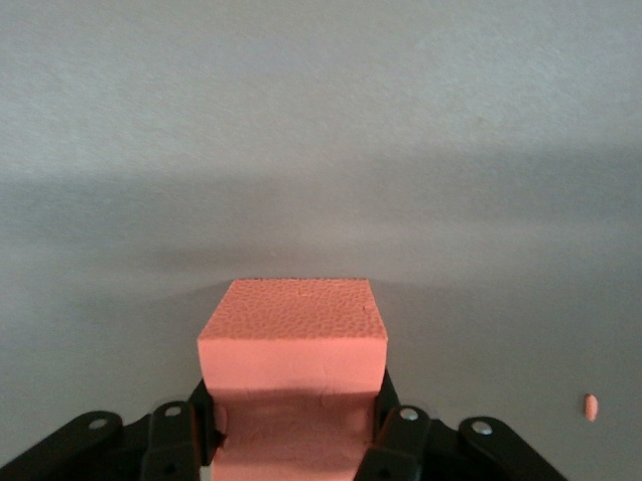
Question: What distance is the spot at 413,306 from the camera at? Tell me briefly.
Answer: The camera is 0.173 m from the spot at 413,306.

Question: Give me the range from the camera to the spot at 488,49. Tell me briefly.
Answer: I'd say 0.150 m.

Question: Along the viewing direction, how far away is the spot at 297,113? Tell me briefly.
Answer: It's about 0.155 m away.

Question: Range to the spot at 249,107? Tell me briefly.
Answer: Maybe 0.155 m.

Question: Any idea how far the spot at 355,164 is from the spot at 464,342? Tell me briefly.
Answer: Around 0.094 m, point to point.

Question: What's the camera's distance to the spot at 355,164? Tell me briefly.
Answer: Around 0.160 m.

